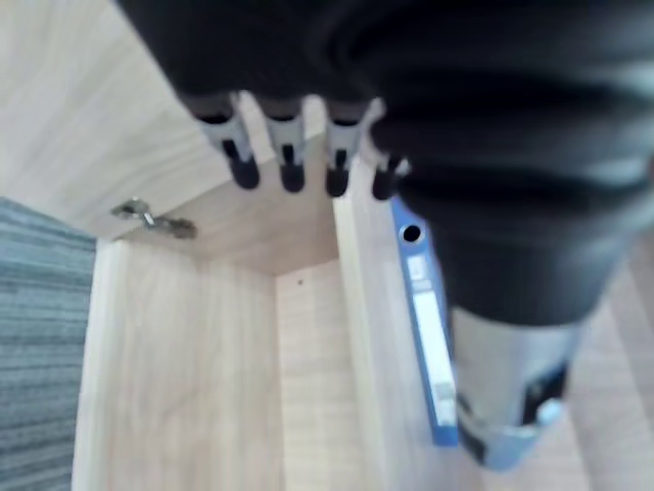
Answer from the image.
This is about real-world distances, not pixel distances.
From the spot at (238, 406) to the spot at (228, 257) it is 27.2 centimetres.
Between the spot at (373, 281) and the spot at (238, 406), the greater distance from the camera belongs to the spot at (238, 406).
Seen from the camera, the spot at (491, 404) lies at a depth of 7.6 centimetres.
